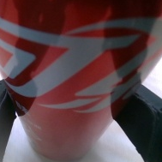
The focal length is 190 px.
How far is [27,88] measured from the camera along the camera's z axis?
55mm

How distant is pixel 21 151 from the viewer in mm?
134

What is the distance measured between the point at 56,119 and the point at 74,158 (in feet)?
0.244

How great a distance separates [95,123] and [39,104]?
0.085 ft

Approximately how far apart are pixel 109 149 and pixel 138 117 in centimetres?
7.1

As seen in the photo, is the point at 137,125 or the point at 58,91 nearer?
the point at 58,91

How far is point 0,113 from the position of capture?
72 millimetres

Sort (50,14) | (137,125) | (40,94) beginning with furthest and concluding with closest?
(137,125)
(40,94)
(50,14)

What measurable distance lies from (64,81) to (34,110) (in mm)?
22

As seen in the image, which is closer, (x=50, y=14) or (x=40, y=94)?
(x=50, y=14)

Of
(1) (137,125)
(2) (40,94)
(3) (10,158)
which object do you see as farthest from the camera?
(3) (10,158)

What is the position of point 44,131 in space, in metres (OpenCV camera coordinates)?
(-0.015, 0.021, 0.077)

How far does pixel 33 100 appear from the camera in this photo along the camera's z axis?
60 mm

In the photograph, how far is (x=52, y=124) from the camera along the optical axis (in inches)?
2.75

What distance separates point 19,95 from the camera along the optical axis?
62mm

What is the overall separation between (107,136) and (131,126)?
0.217 ft

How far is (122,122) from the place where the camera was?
3.71 inches

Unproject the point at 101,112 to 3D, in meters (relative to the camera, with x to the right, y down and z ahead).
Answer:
(0.007, 0.011, 0.068)

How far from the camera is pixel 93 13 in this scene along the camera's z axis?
0.035 meters

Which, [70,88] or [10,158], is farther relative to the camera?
[10,158]

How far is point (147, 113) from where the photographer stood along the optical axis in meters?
0.077

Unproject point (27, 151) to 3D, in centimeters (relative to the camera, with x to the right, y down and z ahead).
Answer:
(-4.0, 5.3, 13.5)

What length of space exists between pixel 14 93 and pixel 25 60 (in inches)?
0.87
